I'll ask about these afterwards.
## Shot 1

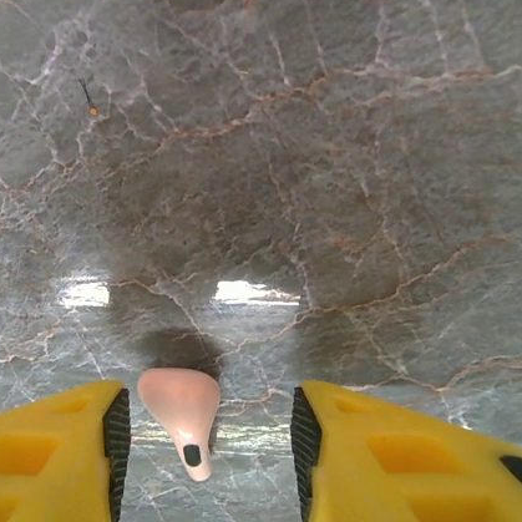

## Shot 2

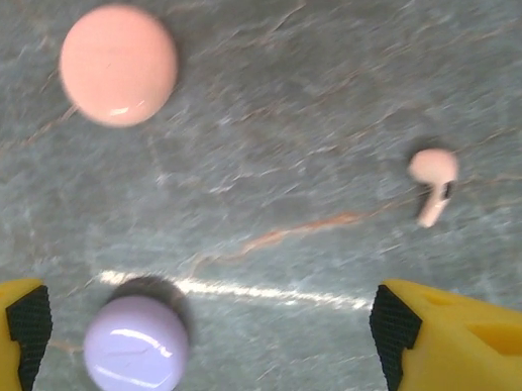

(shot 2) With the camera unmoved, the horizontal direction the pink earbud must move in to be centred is left.
